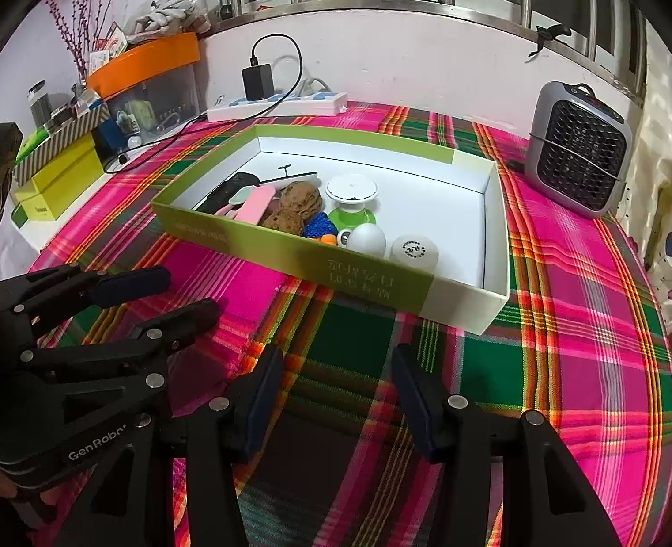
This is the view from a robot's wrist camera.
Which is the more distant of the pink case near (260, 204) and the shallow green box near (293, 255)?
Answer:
the pink case
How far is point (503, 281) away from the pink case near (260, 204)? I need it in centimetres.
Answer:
15.0 centimetres
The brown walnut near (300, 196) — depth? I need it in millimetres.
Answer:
171 millimetres
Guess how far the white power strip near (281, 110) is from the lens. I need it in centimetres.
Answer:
37.8 centimetres
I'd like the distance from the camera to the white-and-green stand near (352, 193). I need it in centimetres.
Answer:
15.8 centimetres
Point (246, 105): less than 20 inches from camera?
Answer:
yes
